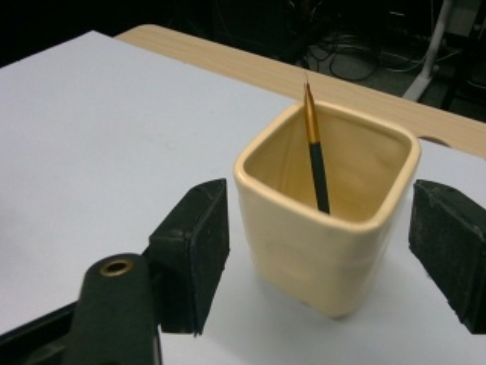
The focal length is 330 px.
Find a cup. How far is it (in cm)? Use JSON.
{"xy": [316, 248], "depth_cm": 16.0}
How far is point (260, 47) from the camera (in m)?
1.649
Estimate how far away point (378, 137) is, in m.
0.197
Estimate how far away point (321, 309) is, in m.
0.211
